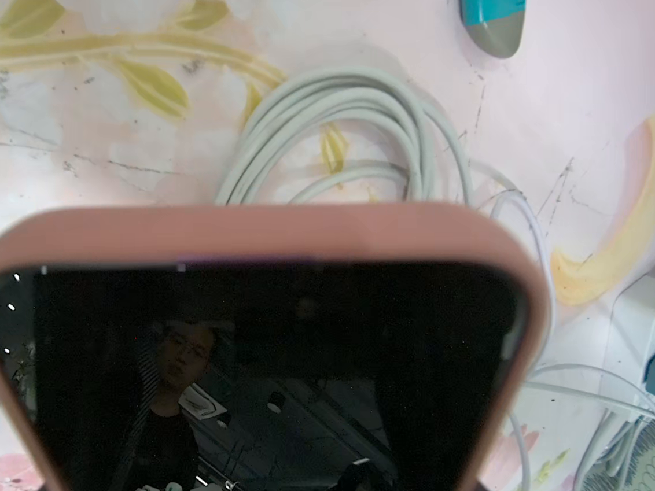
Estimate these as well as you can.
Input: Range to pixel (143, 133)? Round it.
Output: 6 inches
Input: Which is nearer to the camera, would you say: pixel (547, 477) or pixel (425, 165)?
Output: Pixel (425, 165)
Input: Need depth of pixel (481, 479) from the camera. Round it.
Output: 17 inches
